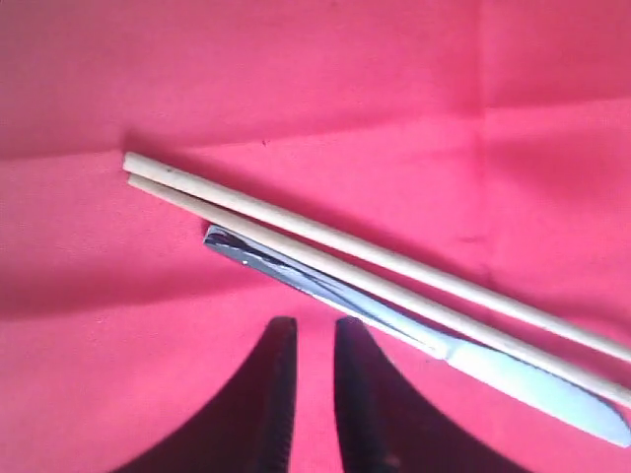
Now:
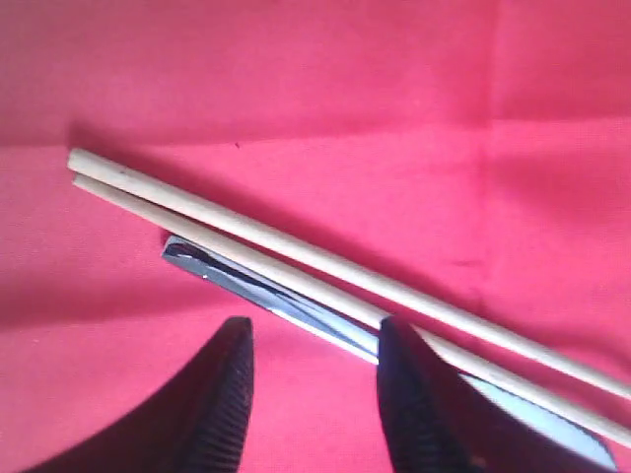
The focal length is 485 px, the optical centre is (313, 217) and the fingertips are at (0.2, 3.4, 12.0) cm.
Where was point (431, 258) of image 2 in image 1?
[440, 236]
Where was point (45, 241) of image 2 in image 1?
[105, 234]
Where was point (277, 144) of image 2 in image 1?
[298, 140]
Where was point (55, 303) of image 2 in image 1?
[114, 288]
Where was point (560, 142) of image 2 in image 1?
[550, 126]
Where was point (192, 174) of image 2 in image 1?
[228, 171]
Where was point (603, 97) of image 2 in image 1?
[587, 83]
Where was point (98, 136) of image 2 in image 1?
[147, 141]
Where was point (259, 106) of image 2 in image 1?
[280, 108]
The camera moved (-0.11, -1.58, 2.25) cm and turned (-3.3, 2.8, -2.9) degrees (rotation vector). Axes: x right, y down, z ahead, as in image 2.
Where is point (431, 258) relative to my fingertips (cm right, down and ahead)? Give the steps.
Match in image 1: (440, 236)
Lens distortion: small
Corrected for the turn = (440, 236) rotated by (3.3, -2.8, 2.9) degrees = (414, 214)
Parallax in y = 214 − 258 = -44 px
Pixels from centre = 214 − 217 = -3 px
Depth = (focal length × move down − pixels from centre × move ahead) ÷ parallax = (485 × (-1.58) − (-3) × 2.25) ÷ (-44) = (-766.3 − (-6.75)) ÷ (-44) = -759.55 ÷ (-44) = 17.3 cm
Right of the camera = (x − centre x) × depth ÷ focal length = (431 − 313) × 17.3 ÷ 485 = 4.2 cm
Down from the camera = (y − centre y) × depth ÷ focal length = (258 − 217) × 17.3 ÷ 485 = 1.5 cm
From the fingertips = (right, down, depth) − fingertips = (4.2, 1.5, 17.3) − (0.2, 3.4, 12.0) = (4.0, -1.9, 5.3) cm
Between the fingers? no
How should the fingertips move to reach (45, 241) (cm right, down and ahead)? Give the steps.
Match in image 1: (105, 234)
Lens distortion: small
Corrected for the turn = (105, 234) rotated by (3.3, -2.8, 2.9) degrees = (76, 195)
Parallax in y = 195 − 241 = -46 px
Pixels from centre = 195 − 217 = -22 px
Depth = (focal length × move down − pixels from centre × move ahead) ÷ parallax = (485 × (-1.58) − (-22) × 2.25) ÷ (-46) = (-766.3 − (-49.5)) ÷ (-46) = -716.8 ÷ (-46) = 15.6 cm
Right of the camera = (x − centre x) × depth ÷ focal length = (45 − 313) × 15.6 ÷ 485 = -8.6 cm
Down from the camera = (y − centre y) × depth ÷ focal length = (241 − 217) × 15.6 ÷ 485 = 0.8 cm
From the fingertips = (right, down, depth) − fingertips = (-8.6, 0.8, 15.6) − (0.2, 3.4, 12.0) = (-8.8, -2.6, 3.6) cm
Between the fingers? no
